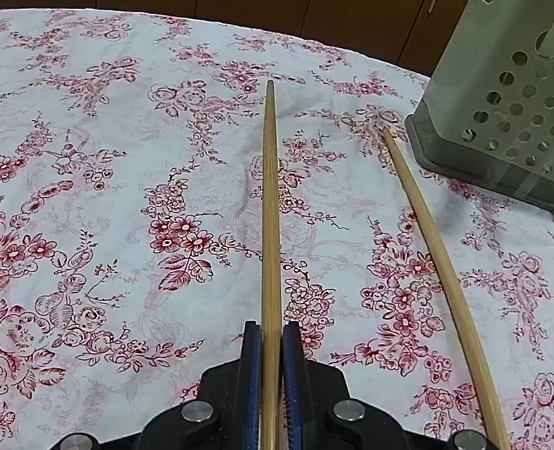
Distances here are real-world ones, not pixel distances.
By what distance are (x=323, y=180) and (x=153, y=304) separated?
105 millimetres

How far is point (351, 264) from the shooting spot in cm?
16.3

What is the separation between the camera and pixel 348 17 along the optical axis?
121.8cm

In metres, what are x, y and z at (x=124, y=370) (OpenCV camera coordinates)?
(-0.049, 0.046, 0.112)

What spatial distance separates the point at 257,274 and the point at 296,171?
66 mm

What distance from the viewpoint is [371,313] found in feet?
0.488

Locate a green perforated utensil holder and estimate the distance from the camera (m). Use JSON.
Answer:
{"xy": [533, 110], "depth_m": 0.186}

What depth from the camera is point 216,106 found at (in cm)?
21.5

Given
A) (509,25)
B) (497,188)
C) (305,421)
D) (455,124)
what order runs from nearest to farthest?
1. (305,421)
2. (509,25)
3. (455,124)
4. (497,188)

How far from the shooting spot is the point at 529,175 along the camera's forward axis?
0.223 m

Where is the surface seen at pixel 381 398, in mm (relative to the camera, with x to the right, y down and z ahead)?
(37, 61, 126)

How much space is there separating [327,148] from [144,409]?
16.2 cm

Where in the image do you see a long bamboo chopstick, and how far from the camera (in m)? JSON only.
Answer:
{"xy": [270, 218], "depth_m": 0.164}

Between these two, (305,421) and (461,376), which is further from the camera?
(461,376)

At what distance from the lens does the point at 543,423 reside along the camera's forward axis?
0.129m

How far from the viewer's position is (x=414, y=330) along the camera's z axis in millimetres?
148

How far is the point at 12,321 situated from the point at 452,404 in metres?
0.164

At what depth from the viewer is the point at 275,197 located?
173 millimetres
